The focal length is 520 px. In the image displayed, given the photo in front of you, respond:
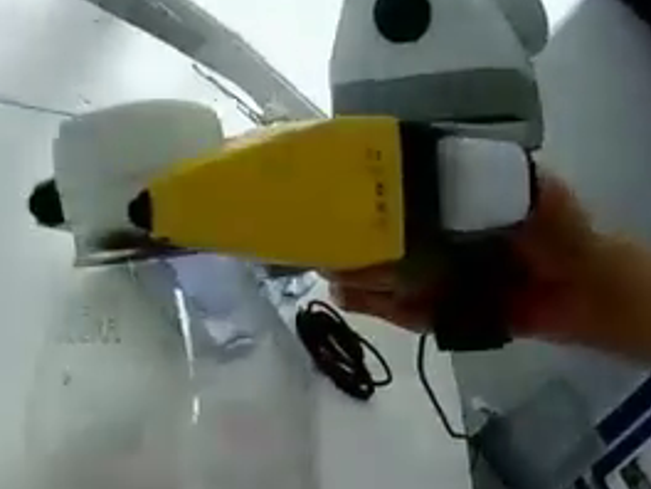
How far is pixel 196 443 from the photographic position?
7.1 centimetres

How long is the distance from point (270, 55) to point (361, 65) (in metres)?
2.62

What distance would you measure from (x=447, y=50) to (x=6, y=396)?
20.4 cm

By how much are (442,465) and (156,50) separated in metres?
1.13

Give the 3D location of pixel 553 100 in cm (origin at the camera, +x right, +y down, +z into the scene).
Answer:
(118.3, -72.3, 237.6)

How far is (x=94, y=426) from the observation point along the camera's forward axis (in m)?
0.07

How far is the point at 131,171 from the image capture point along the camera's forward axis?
8.3 cm

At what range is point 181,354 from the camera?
0.07 metres

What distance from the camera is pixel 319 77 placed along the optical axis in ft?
8.51

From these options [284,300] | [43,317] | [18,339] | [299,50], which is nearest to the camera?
[18,339]

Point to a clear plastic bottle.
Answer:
(178, 472)

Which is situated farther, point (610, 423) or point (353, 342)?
point (610, 423)

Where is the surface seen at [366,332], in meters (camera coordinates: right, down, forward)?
(0.055, 0.111, 0.666)

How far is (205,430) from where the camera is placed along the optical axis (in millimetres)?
71

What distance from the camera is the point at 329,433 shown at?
366 mm

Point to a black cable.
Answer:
(341, 351)

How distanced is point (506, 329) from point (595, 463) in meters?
2.29

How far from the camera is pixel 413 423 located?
54.5 centimetres
